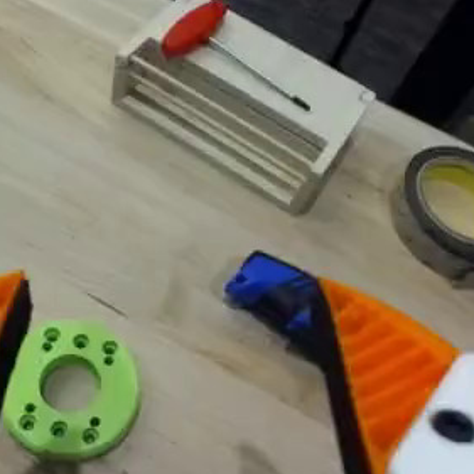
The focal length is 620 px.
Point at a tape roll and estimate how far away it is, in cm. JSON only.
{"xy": [463, 208], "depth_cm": 52.1}
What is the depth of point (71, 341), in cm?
39.3
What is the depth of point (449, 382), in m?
0.160
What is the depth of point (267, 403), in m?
0.413
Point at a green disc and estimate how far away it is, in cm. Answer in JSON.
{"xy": [64, 436], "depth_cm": 36.5}
